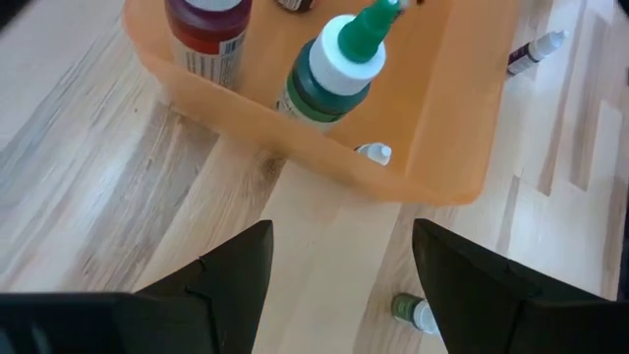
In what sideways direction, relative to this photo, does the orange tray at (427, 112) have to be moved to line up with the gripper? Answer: left
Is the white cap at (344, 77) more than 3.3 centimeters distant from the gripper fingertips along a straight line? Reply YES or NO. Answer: YES
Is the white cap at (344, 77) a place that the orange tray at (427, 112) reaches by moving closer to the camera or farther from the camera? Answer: closer
